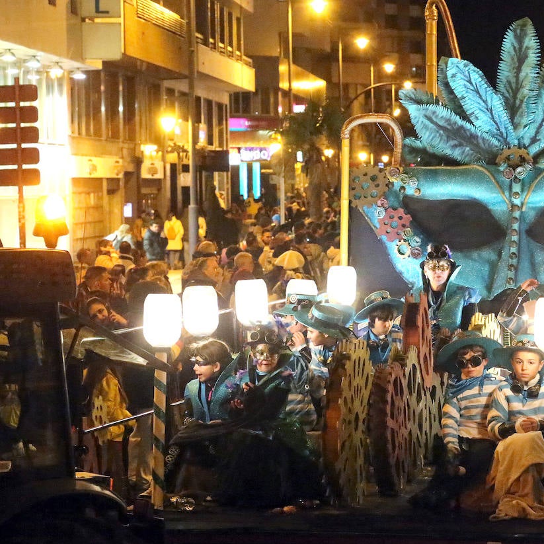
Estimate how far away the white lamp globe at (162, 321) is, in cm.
694.5
